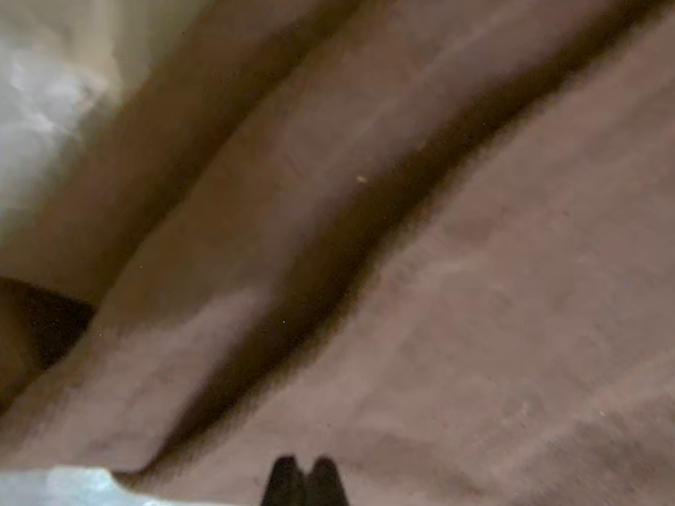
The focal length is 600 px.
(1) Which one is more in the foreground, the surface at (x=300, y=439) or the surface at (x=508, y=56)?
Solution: The surface at (x=508, y=56).
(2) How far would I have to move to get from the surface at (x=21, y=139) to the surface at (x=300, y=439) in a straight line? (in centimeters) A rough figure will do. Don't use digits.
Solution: Nine centimetres.
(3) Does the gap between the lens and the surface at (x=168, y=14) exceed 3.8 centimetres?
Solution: Yes.
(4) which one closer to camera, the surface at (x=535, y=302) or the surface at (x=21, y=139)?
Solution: The surface at (x=21, y=139).
